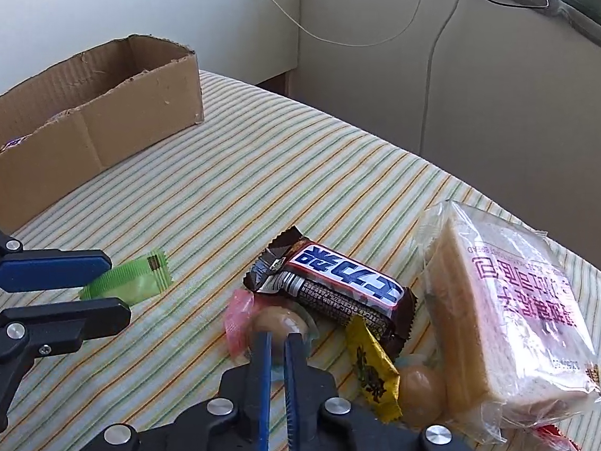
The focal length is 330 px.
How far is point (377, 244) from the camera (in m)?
0.181
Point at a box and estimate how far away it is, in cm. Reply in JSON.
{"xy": [124, 95], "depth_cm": 18.9}
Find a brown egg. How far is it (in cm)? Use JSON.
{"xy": [277, 320], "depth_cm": 13.7}
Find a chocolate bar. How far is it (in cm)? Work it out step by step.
Position in the image: (297, 267)
Edges: (262, 253), (411, 324)
Apparent span = √((411 - 262)² + (324 - 253)²) = 165 px
Real span ≈ 7.9 cm
Distance from the camera = focal length · real span / apparent span = 330 · 7.9 / 165 = 15.8 cm
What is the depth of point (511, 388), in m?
0.088
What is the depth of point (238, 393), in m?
0.088
